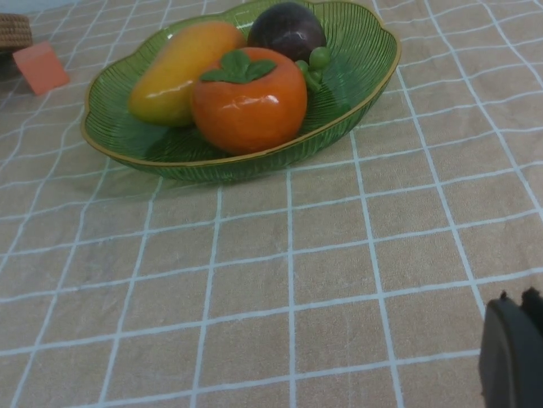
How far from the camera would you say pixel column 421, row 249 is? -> I'd say 0.285 m.
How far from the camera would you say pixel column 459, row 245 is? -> I'd say 0.281 m.
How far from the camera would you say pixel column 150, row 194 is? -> I'd say 0.385 m.
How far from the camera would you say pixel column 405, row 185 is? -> I'd say 0.328 m.
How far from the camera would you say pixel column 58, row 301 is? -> I'd say 0.325 m.
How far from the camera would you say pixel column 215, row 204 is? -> I'd say 0.359 m.
